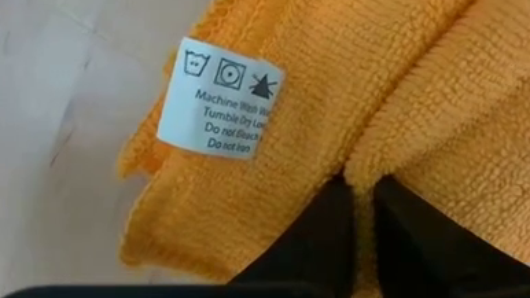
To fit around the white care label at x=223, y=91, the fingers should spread 2.3 centimeters.
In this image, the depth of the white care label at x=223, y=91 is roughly 10.0 centimeters.
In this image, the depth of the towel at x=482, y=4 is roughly 10.2 centimeters.
